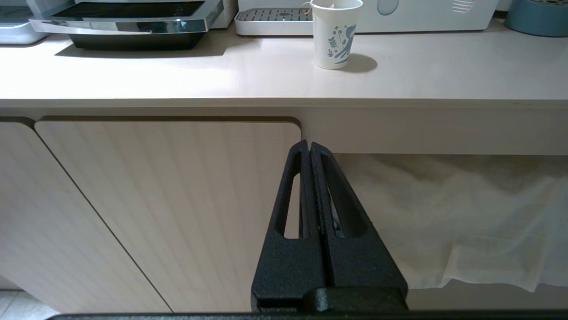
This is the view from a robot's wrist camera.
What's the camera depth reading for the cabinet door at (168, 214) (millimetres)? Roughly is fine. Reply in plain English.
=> That's 564 mm.
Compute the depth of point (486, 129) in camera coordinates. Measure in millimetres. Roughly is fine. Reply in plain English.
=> Roughly 417 mm from the viewpoint.
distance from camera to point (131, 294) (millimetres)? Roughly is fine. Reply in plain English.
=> Estimated at 851 mm.
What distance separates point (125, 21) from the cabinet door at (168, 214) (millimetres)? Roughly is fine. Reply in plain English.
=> That's roughly 344 mm.
